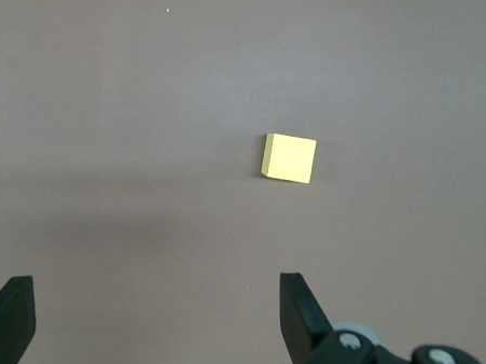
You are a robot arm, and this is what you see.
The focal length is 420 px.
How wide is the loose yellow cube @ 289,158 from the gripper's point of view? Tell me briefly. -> To grasp the loose yellow cube @ 289,158, the gripper must open about 7.0 centimeters.
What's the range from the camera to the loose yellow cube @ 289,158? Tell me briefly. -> From the viewpoint of this photo, the loose yellow cube @ 289,158 is 58.6 centimeters away.
